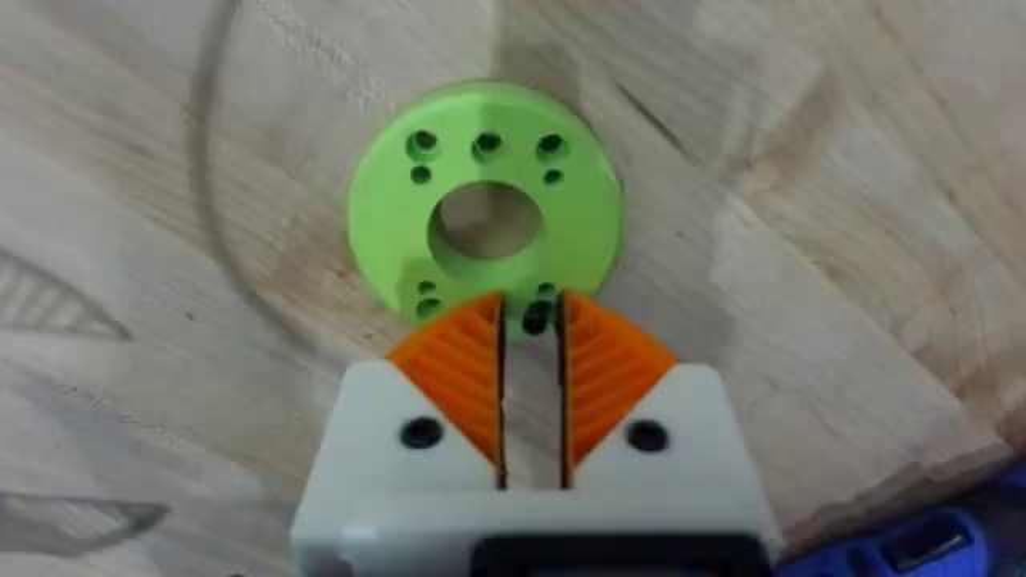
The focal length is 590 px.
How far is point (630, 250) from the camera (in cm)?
21.2
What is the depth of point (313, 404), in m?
0.245
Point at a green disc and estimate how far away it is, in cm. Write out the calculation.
Position in the image: (585, 191)
Opposite edges: (349, 187), (621, 226)
Size in the image = sqrt((621 - 349)^2 + (226 - 187)^2) = 275 px
True size ≈ 8.5 cm
Distance = focal length * true size / size in the image = 590 * 8.5 / 275 = 18.2 cm
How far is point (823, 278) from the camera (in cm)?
22.0
